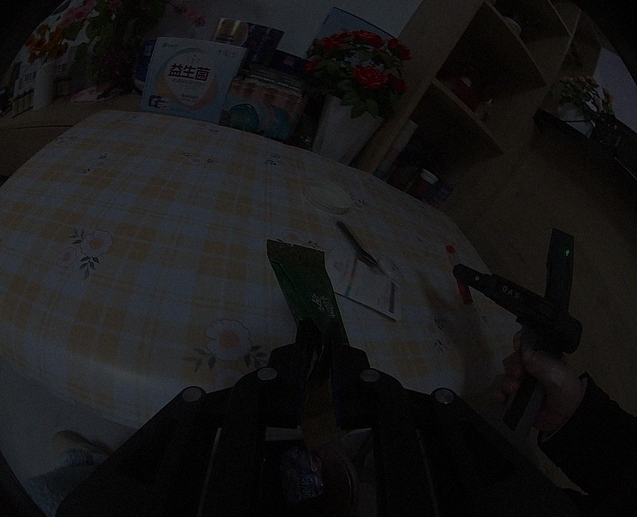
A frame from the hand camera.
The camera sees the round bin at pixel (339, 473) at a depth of 327 mm.
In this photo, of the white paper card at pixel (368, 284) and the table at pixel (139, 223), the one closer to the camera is the table.
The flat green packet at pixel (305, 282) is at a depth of 134 mm.
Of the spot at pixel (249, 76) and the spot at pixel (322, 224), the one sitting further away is the spot at pixel (249, 76).
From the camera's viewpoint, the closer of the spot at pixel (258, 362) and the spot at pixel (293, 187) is the spot at pixel (258, 362).
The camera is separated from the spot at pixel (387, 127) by 584 mm.
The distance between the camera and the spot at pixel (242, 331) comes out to 196 mm.
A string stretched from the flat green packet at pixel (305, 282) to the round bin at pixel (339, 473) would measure 426 mm.
